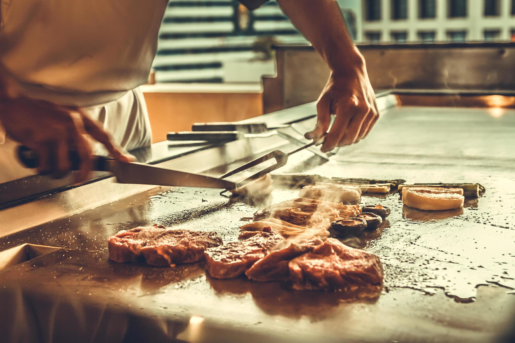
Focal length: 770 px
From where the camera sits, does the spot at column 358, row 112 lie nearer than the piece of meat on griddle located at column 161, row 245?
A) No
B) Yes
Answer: A
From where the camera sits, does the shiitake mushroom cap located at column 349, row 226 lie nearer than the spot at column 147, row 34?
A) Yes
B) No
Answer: A
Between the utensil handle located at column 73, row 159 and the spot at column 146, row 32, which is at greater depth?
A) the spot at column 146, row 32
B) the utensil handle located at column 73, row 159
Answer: A
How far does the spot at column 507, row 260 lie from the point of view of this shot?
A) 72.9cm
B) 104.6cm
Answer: B
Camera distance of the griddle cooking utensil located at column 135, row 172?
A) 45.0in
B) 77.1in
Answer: A
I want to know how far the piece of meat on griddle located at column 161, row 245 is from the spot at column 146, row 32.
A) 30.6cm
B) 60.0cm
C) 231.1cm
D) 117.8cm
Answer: B
